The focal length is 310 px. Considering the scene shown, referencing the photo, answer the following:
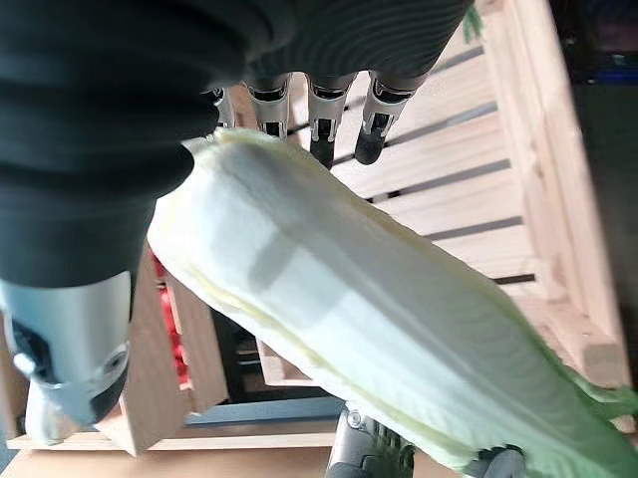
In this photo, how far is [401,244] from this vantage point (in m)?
0.106

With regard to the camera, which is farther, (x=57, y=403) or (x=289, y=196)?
(x=289, y=196)

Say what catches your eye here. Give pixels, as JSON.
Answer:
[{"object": "cabbage", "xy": [379, 310]}]

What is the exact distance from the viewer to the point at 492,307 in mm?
118

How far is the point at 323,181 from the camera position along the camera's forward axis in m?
0.104

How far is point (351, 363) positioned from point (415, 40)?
9.7 cm

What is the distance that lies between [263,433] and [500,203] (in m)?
0.436

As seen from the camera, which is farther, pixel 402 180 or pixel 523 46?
pixel 402 180

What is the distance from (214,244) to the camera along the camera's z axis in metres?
0.099

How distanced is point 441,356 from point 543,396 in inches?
2.06

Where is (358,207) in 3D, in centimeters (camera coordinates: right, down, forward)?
(1.9, -1.6, 10.5)

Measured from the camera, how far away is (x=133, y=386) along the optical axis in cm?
33.6

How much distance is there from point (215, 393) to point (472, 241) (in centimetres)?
40.3

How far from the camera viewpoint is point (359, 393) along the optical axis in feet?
0.382

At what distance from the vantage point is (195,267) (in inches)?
3.99

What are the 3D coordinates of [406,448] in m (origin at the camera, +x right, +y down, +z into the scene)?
(0.055, 0.103, 0.168)

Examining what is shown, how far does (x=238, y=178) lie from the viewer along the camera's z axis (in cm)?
9.7

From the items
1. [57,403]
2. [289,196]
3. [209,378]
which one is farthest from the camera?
[209,378]
